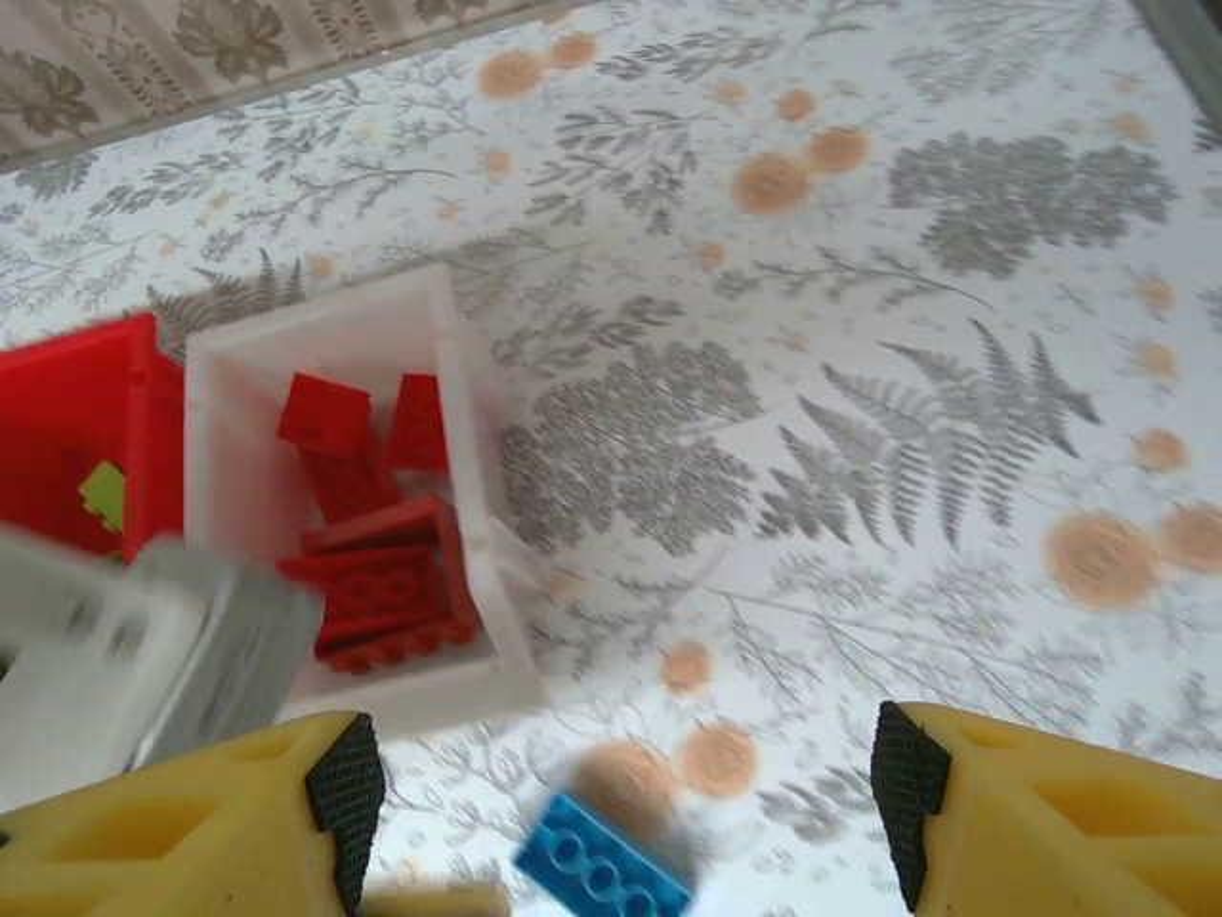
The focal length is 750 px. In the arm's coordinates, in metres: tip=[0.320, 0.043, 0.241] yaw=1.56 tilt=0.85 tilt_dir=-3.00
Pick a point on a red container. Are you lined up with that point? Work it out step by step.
Red container: at (90, 396)
Where the gripper would land if lowered vertically: (719, 760)
Gap right in the picture ~ -0.295 m
Gap up in the picture ~ 0.170 m
Picture right, in the arm's axes = (cos(yaw), sin(yaw)) = (cos(1.56), sin(1.56)) = (0.011, 1.000)
Picture up, in the arm's axes = (-sin(yaw), cos(yaw)) = (-1.000, 0.011)
Move = gap right * picture right + gap up * picture up = -0.295 * (0.011, 1.000) + 0.170 * (-1.000, 0.011) = (-0.173, -0.293) m
Target = tip + move = (0.320, 0.043) + (-0.173, -0.293) = (0.147, -0.250) m
Distance to move = sqrt((-0.173)**2 + (-0.293)**2) = 0.340 m
Lined up (within 0.02 m)? 0.340 >= 0.02, so no
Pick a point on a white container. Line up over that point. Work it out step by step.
White container: at (375, 333)
Where the gripper would land if lowered vertically: (719, 760)
Gap right in the picture ~ -0.135 m
Gap up in the picture ~ 0.177 m
Picture right, in the arm's axes = (cos(yaw), sin(yaw)) = (cos(1.56), sin(1.56)) = (0.011, 1.000)
Picture up, in the arm's axes = (-sin(yaw), cos(yaw)) = (-1.000, 0.011)
Move = gap right * picture right + gap up * picture up = -0.135 * (0.011, 1.000) + 0.177 * (-1.000, 0.011) = (-0.178, -0.133) m
Target = tip + move = (0.320, 0.043) + (-0.178, -0.133) = (0.142, -0.090) m
Distance to move = sqrt((-0.178)**2 + (-0.133)**2) = 0.222 m
Lined up already (within 0.02 m)? 0.222 >= 0.02, so no
